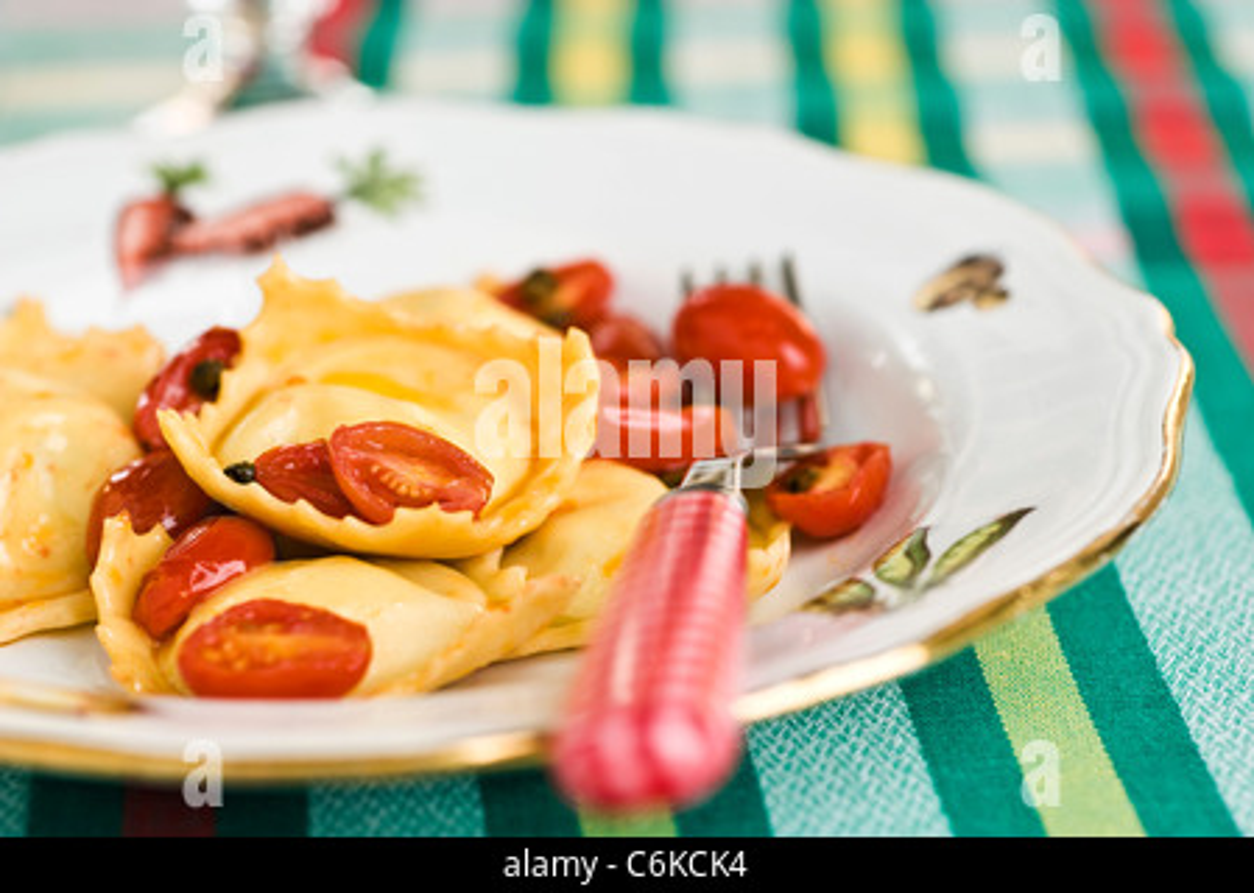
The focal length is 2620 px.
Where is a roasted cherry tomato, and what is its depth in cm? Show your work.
Position in the image: (275, 651)
Endpoints: (180, 657), (370, 648)
Size in the image = √((370 - 180)² + (657 - 648)²) = 190 px
Real size ≈ 3.3 cm
Distance = focal length · real size / size in the image = 2620 · 3.3 / 190 = 45.5 cm
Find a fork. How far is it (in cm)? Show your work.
Position in the image: (674, 643)
Endpoints: (613, 810), (791, 263)
Size in the image = √((791 - 613)² + (810 - 263)²) = 575 px
Real size ≈ 8.8 cm
Distance = focal length · real size / size in the image = 2620 · 8.8 / 575 = 40.1 cm
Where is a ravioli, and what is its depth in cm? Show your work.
Position in the image: (356, 590)
Endpoints: (99, 606), (557, 612)
Size in the image = √((557 - 99)² + (612 - 606)²) = 458 px
Real size ≈ 8.3 cm
Distance = focal length · real size / size in the image = 2620 · 8.3 / 458 = 47.5 cm
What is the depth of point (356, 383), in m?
0.532
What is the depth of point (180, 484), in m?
0.513
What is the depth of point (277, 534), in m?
0.507
